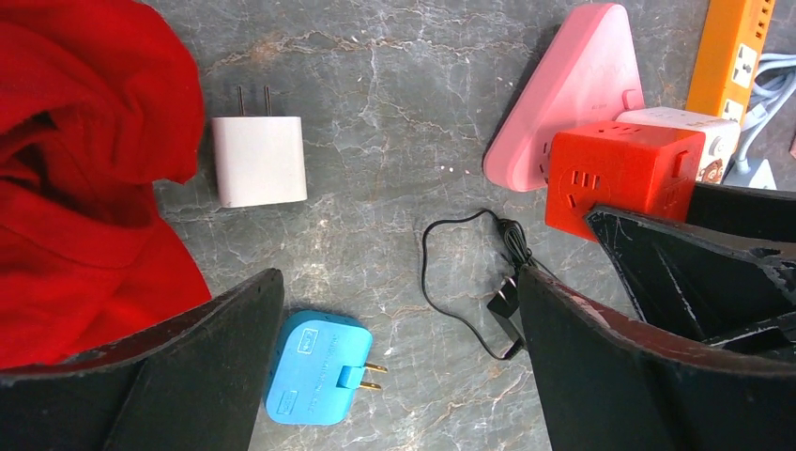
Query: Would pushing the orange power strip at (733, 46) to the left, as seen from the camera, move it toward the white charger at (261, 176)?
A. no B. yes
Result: B. yes
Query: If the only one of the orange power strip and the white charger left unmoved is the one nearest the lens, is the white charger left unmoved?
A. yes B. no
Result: A. yes
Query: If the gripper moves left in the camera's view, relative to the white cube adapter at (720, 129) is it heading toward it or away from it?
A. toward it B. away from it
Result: B. away from it
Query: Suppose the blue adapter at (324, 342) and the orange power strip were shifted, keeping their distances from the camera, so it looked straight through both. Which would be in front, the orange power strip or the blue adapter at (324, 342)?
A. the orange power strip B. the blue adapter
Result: B. the blue adapter
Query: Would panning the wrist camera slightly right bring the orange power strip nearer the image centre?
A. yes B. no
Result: A. yes
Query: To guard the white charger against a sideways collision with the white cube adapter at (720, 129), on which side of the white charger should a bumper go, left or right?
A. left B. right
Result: B. right
